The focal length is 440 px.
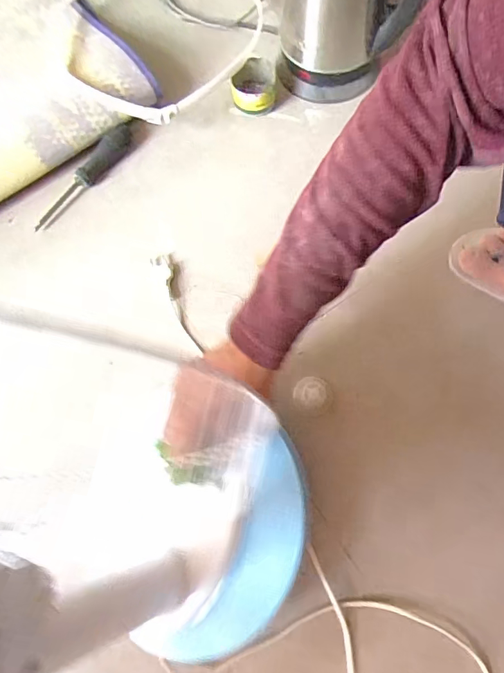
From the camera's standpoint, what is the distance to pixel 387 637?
17.35 inches

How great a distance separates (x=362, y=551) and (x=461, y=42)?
46.5cm

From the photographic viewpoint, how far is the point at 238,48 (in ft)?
2.187

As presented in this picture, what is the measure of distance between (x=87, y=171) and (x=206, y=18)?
0.317m

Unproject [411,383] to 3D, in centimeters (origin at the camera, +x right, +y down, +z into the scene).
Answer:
(19.5, 5.8, 53.4)

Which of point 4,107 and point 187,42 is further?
point 187,42

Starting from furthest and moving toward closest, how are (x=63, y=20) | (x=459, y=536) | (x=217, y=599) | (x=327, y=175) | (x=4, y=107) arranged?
1. (x=63, y=20)
2. (x=4, y=107)
3. (x=459, y=536)
4. (x=217, y=599)
5. (x=327, y=175)

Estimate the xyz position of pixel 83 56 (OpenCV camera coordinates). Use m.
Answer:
(-0.235, -0.389, 0.607)

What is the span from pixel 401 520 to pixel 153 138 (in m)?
0.581

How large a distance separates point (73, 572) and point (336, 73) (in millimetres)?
686

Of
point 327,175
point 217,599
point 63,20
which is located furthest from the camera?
point 63,20

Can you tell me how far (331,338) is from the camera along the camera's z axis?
0.539m

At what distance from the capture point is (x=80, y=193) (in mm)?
589

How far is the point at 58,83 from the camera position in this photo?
0.562m

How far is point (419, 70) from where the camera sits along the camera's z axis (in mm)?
261

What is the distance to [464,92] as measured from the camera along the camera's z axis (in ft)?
0.827

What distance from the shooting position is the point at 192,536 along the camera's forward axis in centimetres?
42.4

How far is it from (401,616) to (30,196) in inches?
26.13

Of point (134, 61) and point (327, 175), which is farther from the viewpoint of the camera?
point (134, 61)

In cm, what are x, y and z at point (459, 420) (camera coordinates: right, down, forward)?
(24.9, 10.1, 52.2)

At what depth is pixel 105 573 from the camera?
41.6 cm

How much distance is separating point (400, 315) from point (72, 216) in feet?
1.484

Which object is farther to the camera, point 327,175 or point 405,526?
point 405,526
